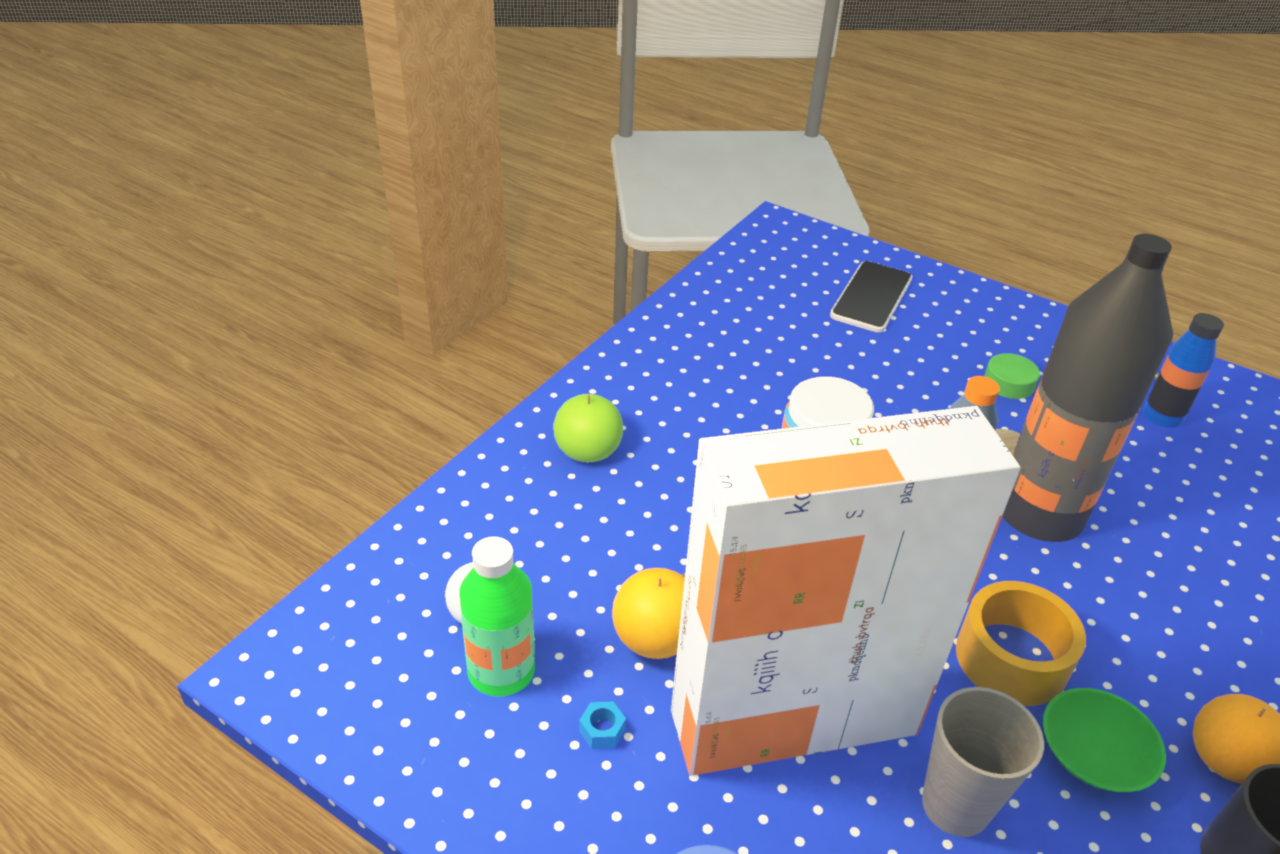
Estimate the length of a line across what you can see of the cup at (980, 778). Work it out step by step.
Real size ≈ 11.2 cm
Opposite edges: (969, 836), (999, 691)
Size in pixels = √((999 - 969)² + (836 - 691)²) = 148 px
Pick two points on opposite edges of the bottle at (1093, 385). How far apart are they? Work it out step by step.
Real size ≈ 8.7 cm
Opposite edges: (1046, 364), (1140, 407)
Size in pixels = √((1140 - 1046)² + (407 - 364)²) = 103 px
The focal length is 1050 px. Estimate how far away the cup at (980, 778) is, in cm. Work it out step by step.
Depth = focal length · real size / size in pixels = 1050 · 11.2 / 148 = 79.5 cm
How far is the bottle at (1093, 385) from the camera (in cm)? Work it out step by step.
Depth = focal length · real size / size in pixels = 1050 · 8.7 / 103 = 88.7 cm
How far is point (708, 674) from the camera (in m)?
0.734
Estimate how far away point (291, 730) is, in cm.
83.7
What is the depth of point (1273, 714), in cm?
81.3
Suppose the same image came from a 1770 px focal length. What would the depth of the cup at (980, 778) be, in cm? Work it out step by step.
Depth = focal length · real size / size in pixels = 1770 · 11.2 / 148 = 133.9 cm
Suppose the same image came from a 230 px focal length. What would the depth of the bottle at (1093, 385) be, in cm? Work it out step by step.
Depth = focal length · real size / size in pixels = 230 · 8.7 / 103 = 19.4 cm
